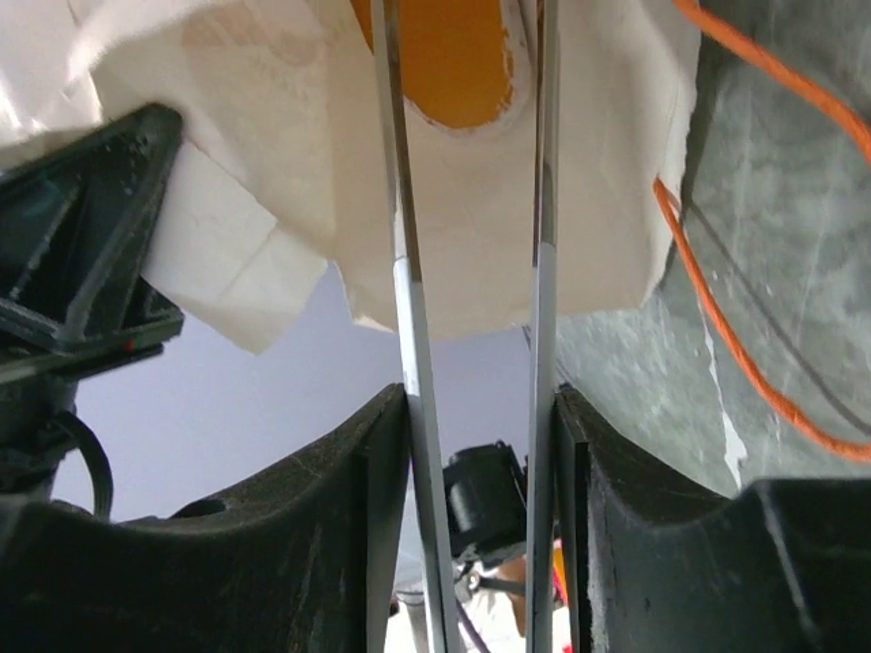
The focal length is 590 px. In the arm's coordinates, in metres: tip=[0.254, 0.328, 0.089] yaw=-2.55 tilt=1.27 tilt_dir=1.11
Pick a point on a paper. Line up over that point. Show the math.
Paper: pixel (257, 64)
Where the gripper would land: (773, 293)
Gap right in the picture ~ -0.138 m
Gap up in the picture ~ -0.031 m (measured in the arm's xy plane; from this camera angle, the point appears above the landing spot)
Picture right, in the arm's axes = (cos(yaw), sin(yaw)) = (cos(-2.55), sin(-2.55)) = (-0.830, -0.558)
Picture up, in the arm's axes = (-sin(yaw), cos(yaw)) = (0.558, -0.830)
Move = gap right * picture right + gap up * picture up = -0.138 * (-0.830, -0.558) + (-0.031) * (0.558, -0.830) = (0.097, 0.103) m
Goal = tip + move = (0.254, 0.328) + (0.097, 0.103) = (0.351, 0.431) m
Length of the move = sqrt(0.097**2 + 0.103**2) = 0.141 m
Lined up already (within 0.02 m)? 0.141 >= 0.02, so no
